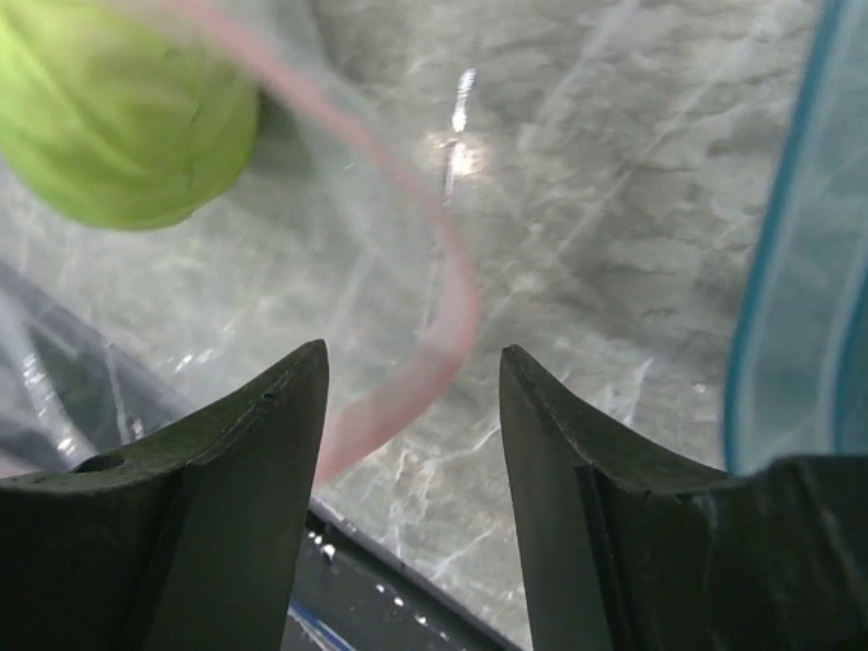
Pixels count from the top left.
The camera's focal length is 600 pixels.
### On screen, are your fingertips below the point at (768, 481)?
no

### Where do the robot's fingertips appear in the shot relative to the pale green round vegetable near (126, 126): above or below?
below

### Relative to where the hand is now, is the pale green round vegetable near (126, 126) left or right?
left

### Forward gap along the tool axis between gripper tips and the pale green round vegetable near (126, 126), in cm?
6.3

